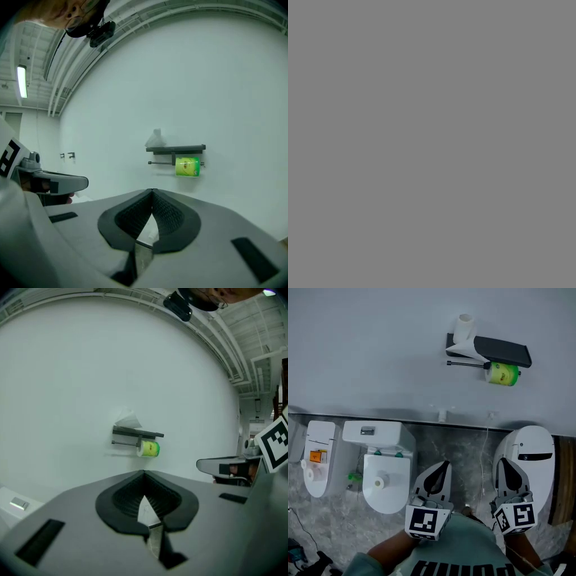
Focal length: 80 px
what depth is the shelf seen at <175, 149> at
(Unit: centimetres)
about 37.0cm
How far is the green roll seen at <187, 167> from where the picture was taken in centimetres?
about 32.8cm
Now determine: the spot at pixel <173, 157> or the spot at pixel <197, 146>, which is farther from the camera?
the spot at pixel <173, 157>
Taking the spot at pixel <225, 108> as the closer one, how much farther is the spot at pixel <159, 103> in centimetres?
about 19.6cm
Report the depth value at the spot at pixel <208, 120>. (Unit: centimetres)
about 36.2cm
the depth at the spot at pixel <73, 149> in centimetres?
about 137.9cm
